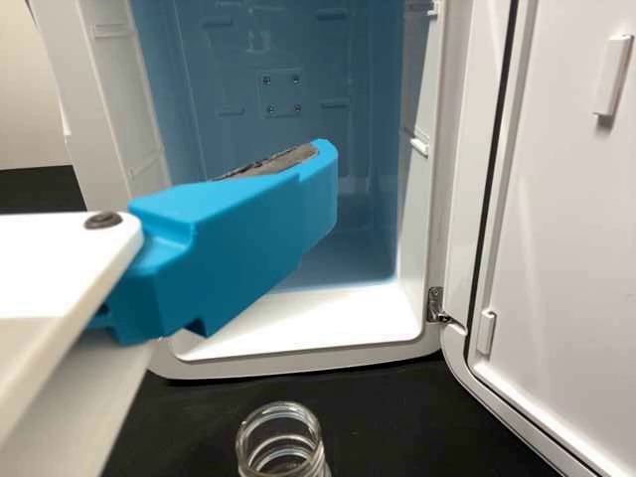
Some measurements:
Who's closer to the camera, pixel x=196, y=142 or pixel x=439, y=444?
Pixel x=439, y=444 is closest.

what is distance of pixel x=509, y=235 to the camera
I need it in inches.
Looks like 10.7 inches.

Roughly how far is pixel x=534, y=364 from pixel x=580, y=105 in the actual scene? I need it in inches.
I'd say 6.4 inches.

